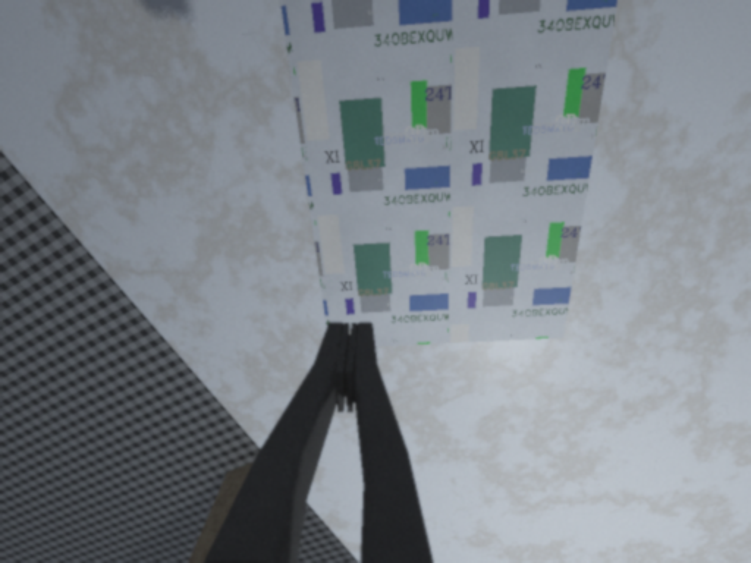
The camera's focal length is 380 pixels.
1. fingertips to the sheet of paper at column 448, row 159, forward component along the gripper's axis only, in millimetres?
About 155 millimetres, forward only.
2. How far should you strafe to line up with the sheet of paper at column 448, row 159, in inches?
Roughly 2.5 inches right for the sheet of paper at column 448, row 159.
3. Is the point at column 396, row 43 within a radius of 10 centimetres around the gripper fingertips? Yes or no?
no
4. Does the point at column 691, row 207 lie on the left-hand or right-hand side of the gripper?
For the point at column 691, row 207, it's right.
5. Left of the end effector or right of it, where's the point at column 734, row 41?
Right for the point at column 734, row 41.
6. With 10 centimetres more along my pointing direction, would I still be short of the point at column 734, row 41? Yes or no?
yes
